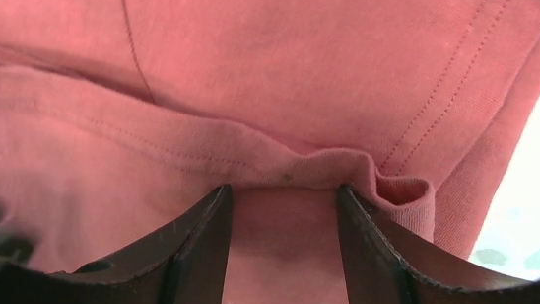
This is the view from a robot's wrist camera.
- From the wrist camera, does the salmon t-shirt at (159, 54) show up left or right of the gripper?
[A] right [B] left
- B
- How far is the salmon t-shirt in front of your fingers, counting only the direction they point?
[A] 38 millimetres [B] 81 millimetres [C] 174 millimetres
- A
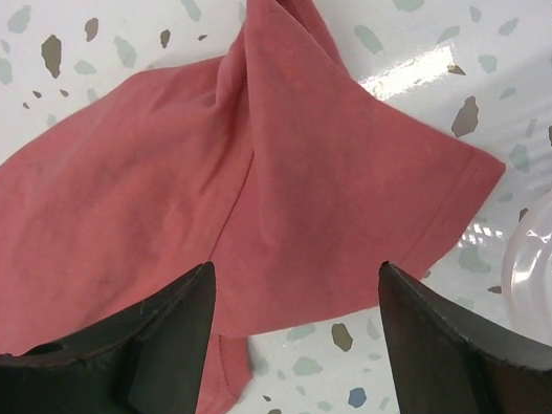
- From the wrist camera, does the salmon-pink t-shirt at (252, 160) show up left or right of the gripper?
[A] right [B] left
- B
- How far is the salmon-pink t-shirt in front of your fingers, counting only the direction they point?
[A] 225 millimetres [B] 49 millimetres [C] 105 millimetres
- C
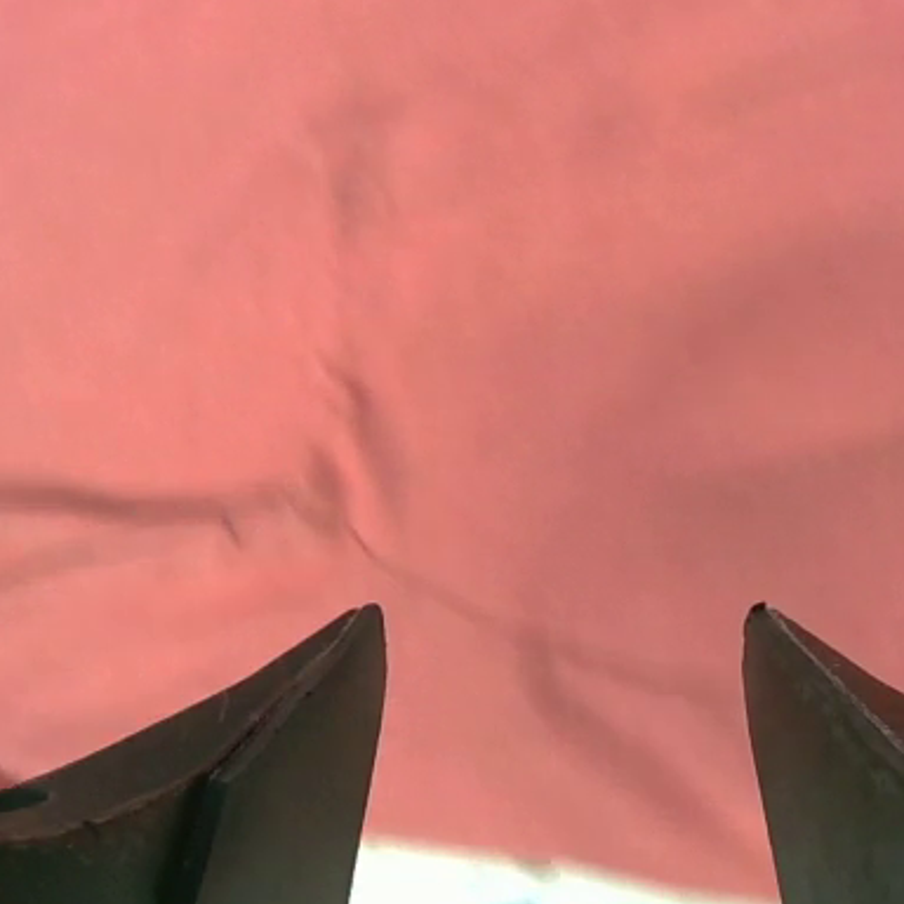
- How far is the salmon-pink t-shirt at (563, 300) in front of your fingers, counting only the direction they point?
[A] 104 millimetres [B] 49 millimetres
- A
